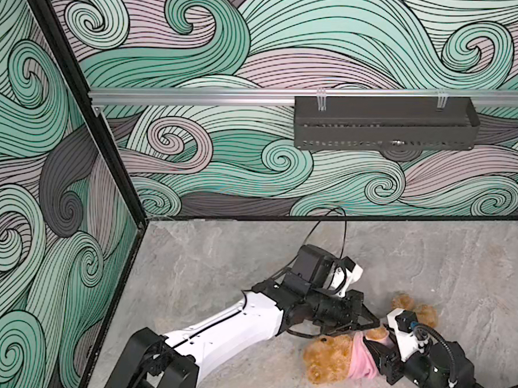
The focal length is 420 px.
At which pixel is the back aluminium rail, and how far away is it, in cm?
(98, 98), 96.3 cm
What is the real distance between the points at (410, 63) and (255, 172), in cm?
49.1
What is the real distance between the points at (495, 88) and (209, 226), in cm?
83.0
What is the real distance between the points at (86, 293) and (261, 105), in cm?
61.3
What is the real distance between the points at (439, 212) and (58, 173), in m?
0.99
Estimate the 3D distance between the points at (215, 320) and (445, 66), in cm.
75.5
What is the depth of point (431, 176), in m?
1.18
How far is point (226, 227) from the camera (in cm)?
121.8
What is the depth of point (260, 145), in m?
1.09
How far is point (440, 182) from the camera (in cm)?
118.6
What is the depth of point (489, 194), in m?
1.22
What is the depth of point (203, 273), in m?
1.11
